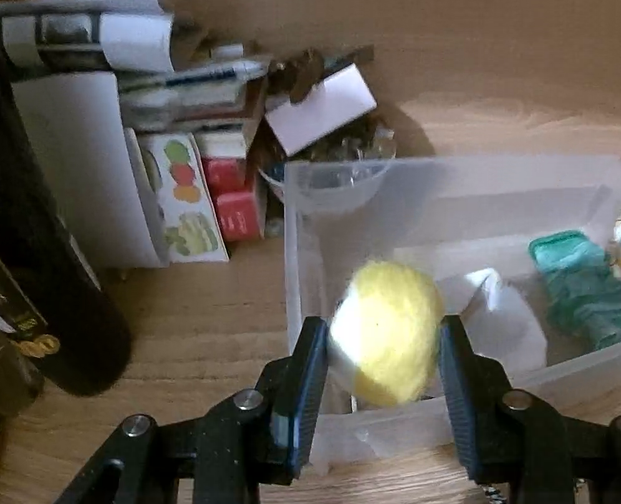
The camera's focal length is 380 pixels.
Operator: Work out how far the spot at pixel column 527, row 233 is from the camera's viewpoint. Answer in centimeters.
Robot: About 27.5 cm.
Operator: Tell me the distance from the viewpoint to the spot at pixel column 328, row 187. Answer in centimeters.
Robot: About 24.0 cm.
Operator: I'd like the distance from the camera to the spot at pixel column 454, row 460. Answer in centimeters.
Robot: About 16.4 cm.
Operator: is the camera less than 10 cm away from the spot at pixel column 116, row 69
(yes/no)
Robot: No.
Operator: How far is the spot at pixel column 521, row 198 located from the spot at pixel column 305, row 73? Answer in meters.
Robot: About 0.179 m.
